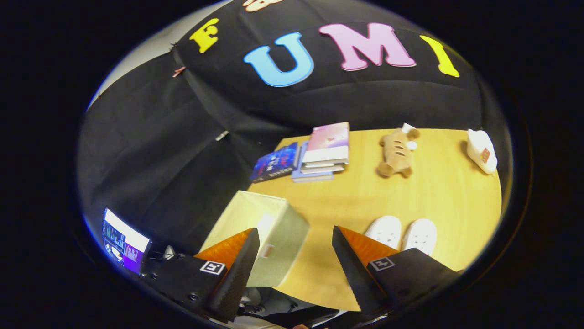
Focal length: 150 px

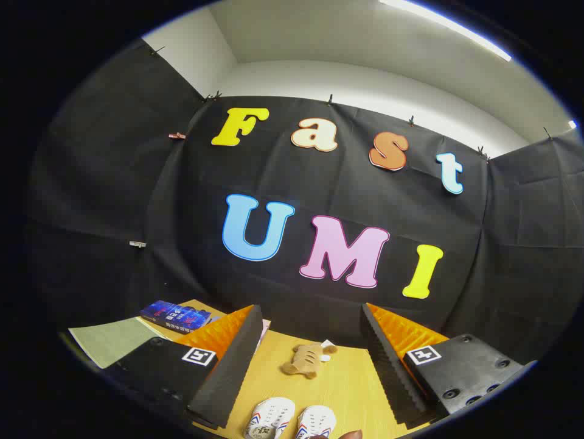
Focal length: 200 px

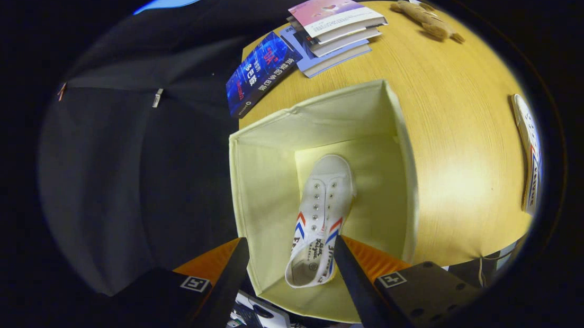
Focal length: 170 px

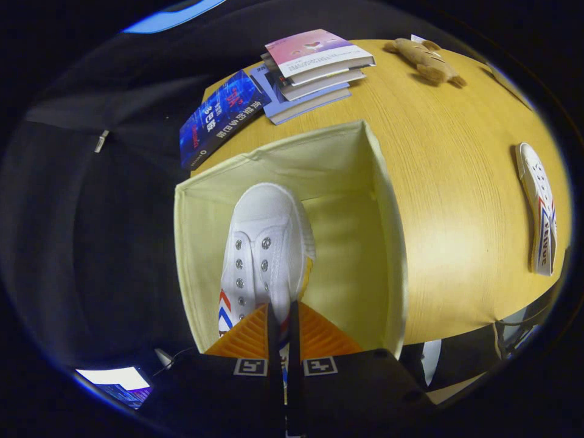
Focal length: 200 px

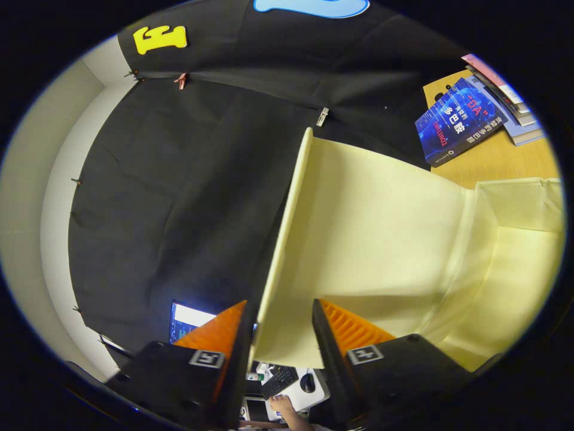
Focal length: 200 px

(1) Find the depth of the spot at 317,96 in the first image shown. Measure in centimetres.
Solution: 65.5 centimeters
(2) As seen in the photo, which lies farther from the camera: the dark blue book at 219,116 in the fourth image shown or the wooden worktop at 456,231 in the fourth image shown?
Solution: the dark blue book
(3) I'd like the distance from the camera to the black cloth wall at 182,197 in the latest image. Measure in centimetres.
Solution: 70.3 centimeters
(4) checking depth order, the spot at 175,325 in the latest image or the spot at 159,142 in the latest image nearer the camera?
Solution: the spot at 175,325 in the latest image
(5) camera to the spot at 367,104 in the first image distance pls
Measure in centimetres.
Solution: 58.2 centimeters
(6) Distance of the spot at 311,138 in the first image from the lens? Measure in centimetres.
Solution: 63.0 centimeters
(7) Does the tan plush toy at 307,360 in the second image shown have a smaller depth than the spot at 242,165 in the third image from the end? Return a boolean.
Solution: false
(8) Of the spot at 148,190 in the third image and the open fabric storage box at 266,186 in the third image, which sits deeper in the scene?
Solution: the spot at 148,190 in the third image
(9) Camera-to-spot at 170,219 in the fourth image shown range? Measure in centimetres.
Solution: 75.6 centimeters
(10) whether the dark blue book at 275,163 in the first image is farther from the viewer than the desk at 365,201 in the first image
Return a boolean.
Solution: true
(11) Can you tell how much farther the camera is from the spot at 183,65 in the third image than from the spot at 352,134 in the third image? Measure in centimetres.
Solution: 32.7 centimeters
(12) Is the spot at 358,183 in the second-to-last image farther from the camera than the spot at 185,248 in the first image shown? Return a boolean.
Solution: false
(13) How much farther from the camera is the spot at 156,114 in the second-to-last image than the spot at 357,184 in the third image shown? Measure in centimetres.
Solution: 30.9 centimeters
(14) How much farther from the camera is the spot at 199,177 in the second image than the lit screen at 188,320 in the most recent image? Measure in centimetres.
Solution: 51.8 centimeters
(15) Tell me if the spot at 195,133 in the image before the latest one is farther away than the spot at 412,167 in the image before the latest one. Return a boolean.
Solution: true
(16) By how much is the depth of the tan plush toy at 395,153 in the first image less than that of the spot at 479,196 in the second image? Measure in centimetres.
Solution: 35.7 centimeters
